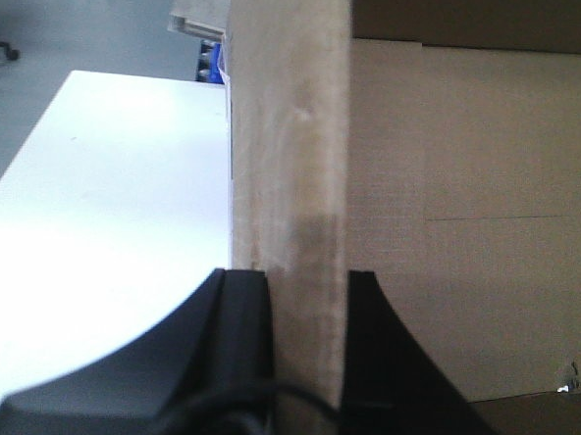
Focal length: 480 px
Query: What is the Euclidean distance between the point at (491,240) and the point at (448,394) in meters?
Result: ~0.310 meters
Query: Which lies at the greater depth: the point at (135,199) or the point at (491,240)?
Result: The point at (135,199)
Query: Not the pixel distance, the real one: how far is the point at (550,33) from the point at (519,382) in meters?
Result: ~0.252 meters
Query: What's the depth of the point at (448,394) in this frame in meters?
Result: ~0.073 meters
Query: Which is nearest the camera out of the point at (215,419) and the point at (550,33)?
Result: The point at (215,419)
